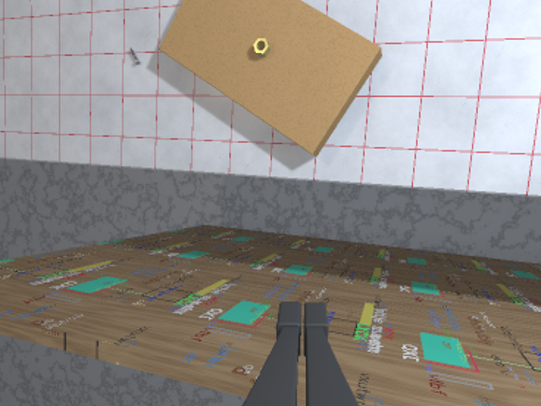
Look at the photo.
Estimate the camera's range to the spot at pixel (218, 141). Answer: About 0.448 m from the camera.
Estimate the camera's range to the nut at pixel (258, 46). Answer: About 0.390 m from the camera.
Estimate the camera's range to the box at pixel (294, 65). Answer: About 0.379 m from the camera.
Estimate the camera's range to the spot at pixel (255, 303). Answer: About 0.463 m from the camera.
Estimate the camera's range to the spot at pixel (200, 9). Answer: About 0.421 m from the camera.
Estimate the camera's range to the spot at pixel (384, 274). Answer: About 0.652 m from the camera.
